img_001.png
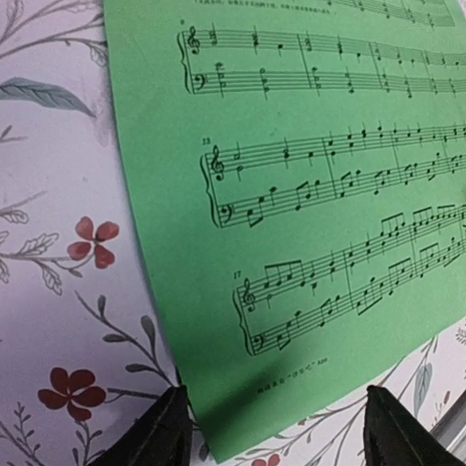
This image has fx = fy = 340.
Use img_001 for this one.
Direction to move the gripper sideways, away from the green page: left.
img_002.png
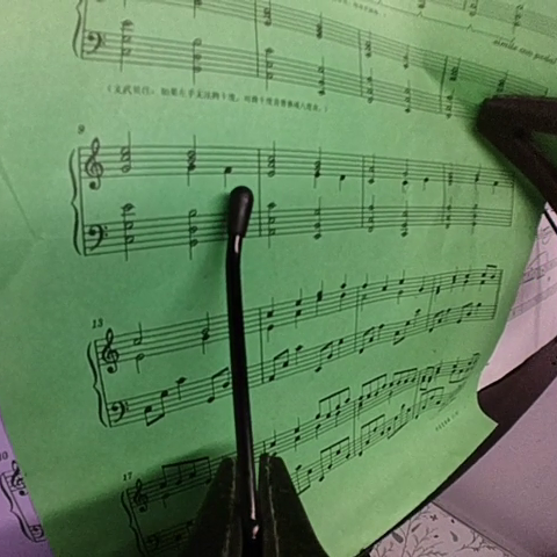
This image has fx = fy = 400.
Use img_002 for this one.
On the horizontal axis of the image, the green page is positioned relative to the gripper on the left.
